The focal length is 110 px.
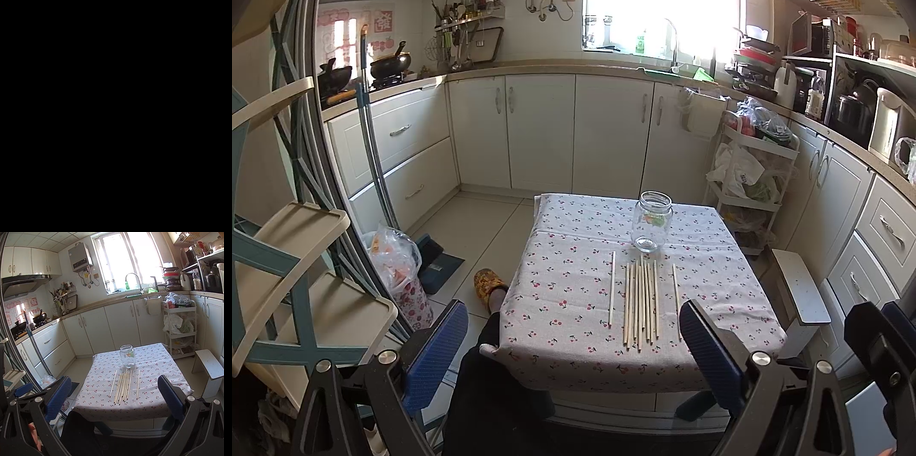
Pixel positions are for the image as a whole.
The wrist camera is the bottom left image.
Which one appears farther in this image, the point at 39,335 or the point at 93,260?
the point at 93,260

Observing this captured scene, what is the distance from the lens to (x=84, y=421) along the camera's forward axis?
404 millimetres

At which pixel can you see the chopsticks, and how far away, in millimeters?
(123,384), 479 millimeters

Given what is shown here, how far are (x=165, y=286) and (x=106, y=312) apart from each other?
829 mm

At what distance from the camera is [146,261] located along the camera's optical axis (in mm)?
1366

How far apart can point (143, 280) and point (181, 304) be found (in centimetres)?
99.2

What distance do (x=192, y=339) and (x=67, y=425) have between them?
142.0 centimetres

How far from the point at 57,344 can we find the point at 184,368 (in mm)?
1687

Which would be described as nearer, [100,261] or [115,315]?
[115,315]

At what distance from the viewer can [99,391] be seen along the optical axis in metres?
0.475

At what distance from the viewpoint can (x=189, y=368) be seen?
35.63 inches

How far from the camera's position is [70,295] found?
1.823m

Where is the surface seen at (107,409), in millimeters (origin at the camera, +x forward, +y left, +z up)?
(365, 20, -262)

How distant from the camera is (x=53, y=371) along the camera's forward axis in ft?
4.183

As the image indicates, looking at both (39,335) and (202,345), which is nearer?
(202,345)

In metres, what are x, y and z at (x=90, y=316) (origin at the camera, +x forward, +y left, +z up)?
(1.395, 0.290, 0.377)

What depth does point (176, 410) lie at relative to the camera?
66 mm

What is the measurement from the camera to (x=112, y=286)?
170.8 cm
